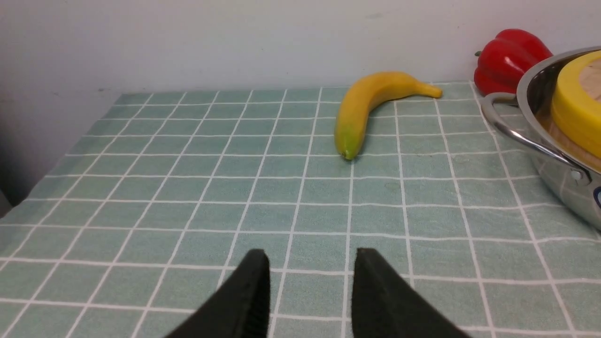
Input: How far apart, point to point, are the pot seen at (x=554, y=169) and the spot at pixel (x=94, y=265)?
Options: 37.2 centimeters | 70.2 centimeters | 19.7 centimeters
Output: 37.2 centimeters
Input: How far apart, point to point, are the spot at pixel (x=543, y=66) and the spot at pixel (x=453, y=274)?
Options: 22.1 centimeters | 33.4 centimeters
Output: 22.1 centimeters
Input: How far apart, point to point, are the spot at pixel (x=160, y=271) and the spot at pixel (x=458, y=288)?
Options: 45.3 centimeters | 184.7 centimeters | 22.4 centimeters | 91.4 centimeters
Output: 22.4 centimeters
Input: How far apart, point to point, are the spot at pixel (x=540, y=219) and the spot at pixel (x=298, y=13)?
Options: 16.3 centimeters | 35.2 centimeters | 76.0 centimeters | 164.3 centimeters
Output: 35.2 centimeters
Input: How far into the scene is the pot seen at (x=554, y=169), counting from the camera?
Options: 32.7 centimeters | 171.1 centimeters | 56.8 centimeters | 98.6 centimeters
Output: 32.7 centimeters
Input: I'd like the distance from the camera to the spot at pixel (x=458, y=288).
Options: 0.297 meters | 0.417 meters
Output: 0.297 meters
